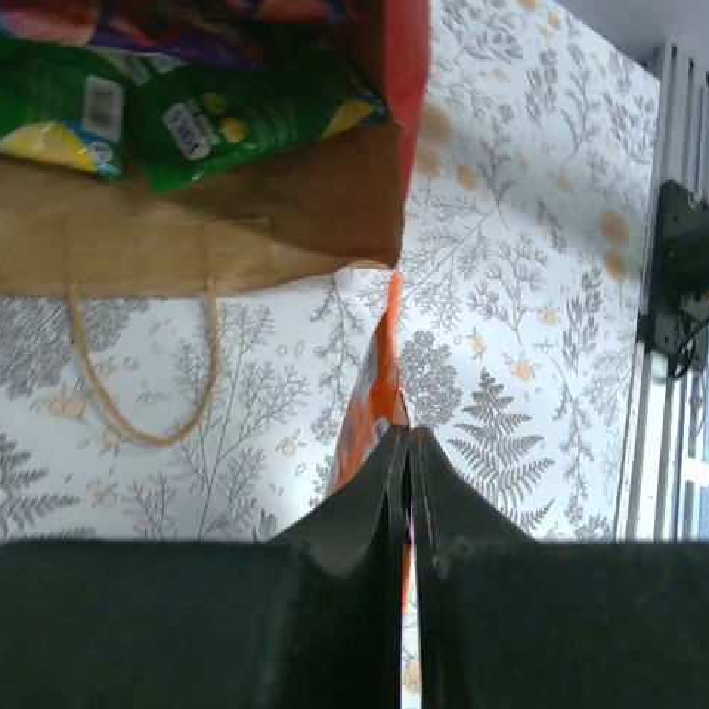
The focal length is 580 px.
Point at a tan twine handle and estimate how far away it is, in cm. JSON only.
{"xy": [118, 420], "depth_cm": 31.0}
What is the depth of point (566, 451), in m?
0.447
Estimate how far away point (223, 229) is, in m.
0.357
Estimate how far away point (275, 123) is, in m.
0.332
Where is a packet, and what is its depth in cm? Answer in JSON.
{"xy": [201, 121], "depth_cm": 31.7}
